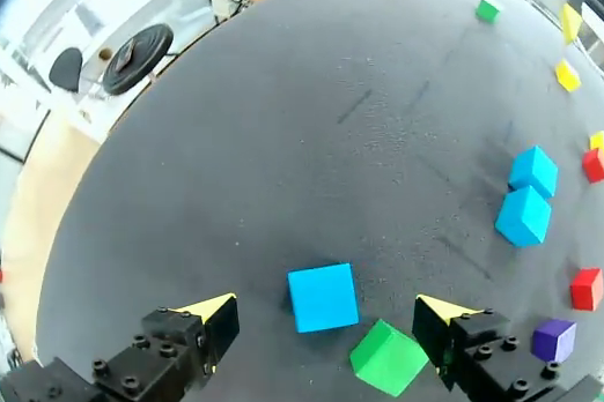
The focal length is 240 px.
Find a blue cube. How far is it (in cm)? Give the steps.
Location: (322, 291)
Opposite edges: (292, 303), (354, 293)
Span in pixels = √((354 − 292)² + (303 − 293)²) = 63 px
Physical span ≈ 3.0 cm
Distance = focal length × physical span ÷ span in pixels = 240 × 3.0 ÷ 63 = 11.4 cm
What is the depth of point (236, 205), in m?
0.149
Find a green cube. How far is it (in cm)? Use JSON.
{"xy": [387, 359], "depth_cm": 10.3}
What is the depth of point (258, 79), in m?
0.171
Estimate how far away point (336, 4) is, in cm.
19.7
